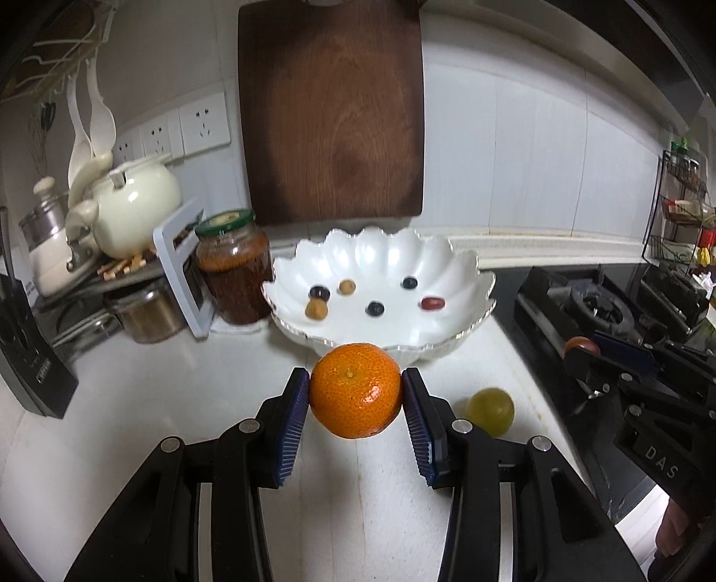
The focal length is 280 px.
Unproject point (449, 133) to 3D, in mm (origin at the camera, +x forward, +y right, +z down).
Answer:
(366, 153, -278)

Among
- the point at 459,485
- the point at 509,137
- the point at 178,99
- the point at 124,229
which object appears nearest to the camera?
the point at 459,485

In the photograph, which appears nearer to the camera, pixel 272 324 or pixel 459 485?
pixel 459 485

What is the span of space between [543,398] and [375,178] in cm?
36.7

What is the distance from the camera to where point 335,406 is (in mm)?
103

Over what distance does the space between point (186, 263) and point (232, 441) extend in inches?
12.37

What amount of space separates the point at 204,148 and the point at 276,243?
213 millimetres

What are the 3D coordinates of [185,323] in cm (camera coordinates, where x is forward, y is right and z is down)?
(36.3, -26.0, 3.0)

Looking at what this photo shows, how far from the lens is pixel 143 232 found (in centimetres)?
27.6

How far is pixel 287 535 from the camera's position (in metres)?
0.153

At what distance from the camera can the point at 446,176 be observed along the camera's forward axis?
0.411 m

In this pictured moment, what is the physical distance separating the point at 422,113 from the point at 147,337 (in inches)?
20.59

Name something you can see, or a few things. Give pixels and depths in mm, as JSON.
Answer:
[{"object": "white scalloped ceramic bowl", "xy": [466, 278], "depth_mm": 358}, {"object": "white tabletop", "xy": [157, 403], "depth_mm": 253}]

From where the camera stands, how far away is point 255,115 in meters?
0.306

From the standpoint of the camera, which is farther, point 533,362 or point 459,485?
point 533,362

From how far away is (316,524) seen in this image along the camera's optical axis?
0.532 ft

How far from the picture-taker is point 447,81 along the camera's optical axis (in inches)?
12.22

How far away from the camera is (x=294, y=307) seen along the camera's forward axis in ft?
1.133
